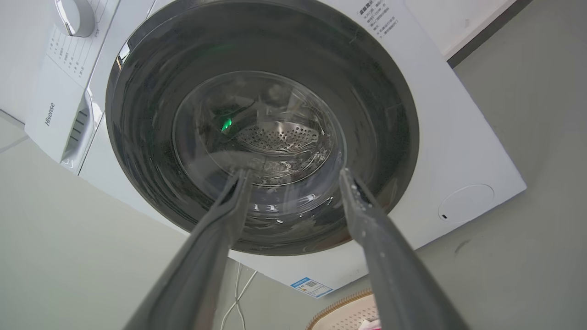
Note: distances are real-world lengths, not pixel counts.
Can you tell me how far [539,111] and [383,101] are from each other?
1.897ft

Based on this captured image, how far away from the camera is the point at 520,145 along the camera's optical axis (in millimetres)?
543

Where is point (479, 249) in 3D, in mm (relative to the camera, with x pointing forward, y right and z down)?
(490, 424, 197)

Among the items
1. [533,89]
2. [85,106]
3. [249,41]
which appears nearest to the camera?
[249,41]

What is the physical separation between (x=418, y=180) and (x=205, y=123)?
0.422 metres

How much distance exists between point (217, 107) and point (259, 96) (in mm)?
76

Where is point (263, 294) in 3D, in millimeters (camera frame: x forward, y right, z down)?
(1024, -129, 610)

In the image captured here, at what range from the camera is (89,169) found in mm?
445

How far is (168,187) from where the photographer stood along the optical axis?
43.3 centimetres

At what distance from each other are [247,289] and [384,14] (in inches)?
49.89

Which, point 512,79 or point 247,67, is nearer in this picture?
point 247,67

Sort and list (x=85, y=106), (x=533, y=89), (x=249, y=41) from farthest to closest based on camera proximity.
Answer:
(x=533, y=89), (x=85, y=106), (x=249, y=41)

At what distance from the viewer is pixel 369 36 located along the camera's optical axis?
0.823 feet

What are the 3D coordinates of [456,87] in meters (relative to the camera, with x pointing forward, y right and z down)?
(0.335, 0.253, -0.115)

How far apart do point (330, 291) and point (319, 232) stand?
1.144 feet

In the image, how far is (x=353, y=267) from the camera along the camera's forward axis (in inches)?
24.34

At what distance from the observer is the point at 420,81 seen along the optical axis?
0.329 m

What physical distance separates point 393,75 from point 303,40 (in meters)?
0.118

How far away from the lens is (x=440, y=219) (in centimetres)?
51.0

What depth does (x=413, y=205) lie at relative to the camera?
1.590 ft

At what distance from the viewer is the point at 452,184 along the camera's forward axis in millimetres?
451

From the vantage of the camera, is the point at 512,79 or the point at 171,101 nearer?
the point at 171,101

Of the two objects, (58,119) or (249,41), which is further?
(58,119)
